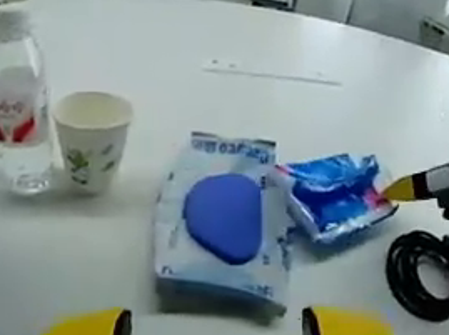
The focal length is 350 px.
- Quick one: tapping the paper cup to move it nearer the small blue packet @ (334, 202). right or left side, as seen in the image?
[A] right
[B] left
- [B] left
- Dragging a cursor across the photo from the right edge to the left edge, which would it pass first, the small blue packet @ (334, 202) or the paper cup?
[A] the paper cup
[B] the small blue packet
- [B] the small blue packet
